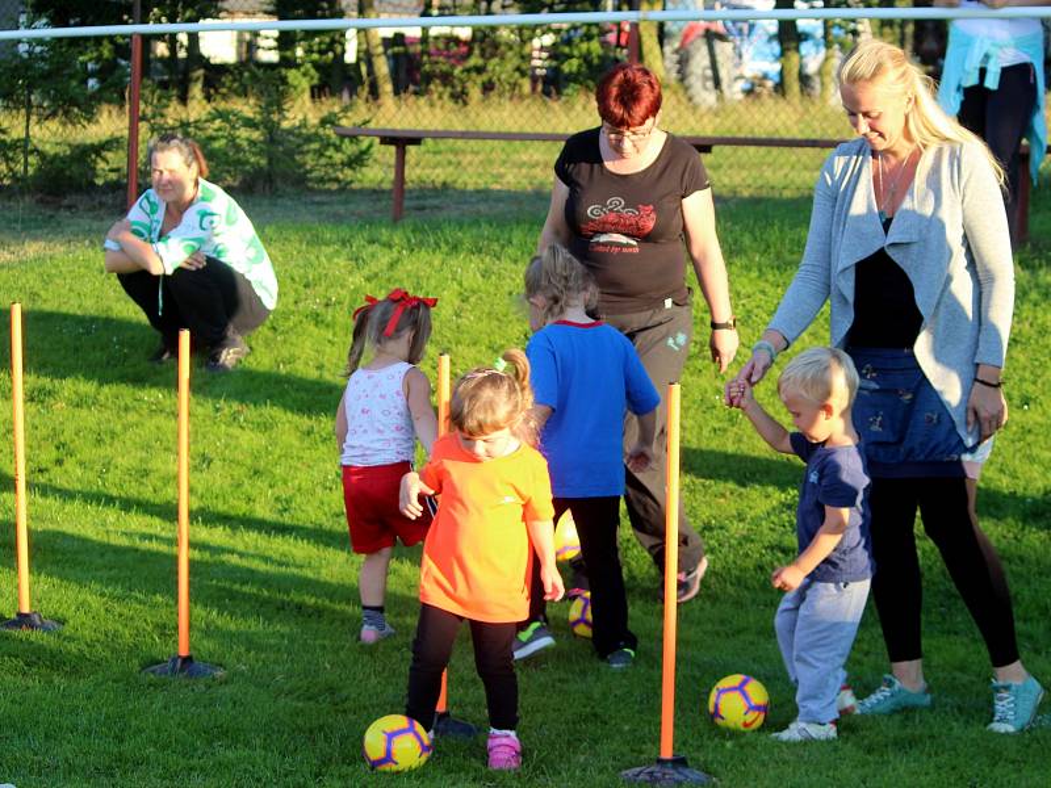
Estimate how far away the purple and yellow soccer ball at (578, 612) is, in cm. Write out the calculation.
Edge pixels: (584, 591), (584, 638)
Physical span ≈ 17.5 cm
Span in pixels = 638 − 591 = 47 px
Focal length ≈ 2960 px
Depth = focal length × physical span ÷ span in pixels = 2960 × 17.5 ÷ 47 = 1102.1 cm
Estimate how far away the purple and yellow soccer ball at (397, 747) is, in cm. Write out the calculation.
Edge pixels: (362, 746), (433, 746)
Physical span ≈ 20.0 cm
Span in pixels = 433 − 362 = 71 px
Depth = focal length × physical span ÷ span in pixels = 2960 × 20.0 ÷ 71 = 833.8 cm
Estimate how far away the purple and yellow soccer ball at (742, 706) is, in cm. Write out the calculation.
Edge pixels: (707, 702), (769, 702)
Physical span ≈ 18.9 cm
Span in pixels = 769 − 707 = 62 px
Depth = focal length × physical span ÷ span in pixels = 2960 × 18.9 ÷ 62 = 902.3 cm
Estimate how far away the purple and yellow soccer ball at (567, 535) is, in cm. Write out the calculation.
Edge pixels: (563, 513), (569, 561)
Physical span ≈ 19.9 cm
Span in pixels = √((569 − 563)² + (561 − 513)²) = 48 px
Depth = focal length × physical span ÷ span in pixels = 2960 × 19.9 ÷ 48 = 1227.2 cm
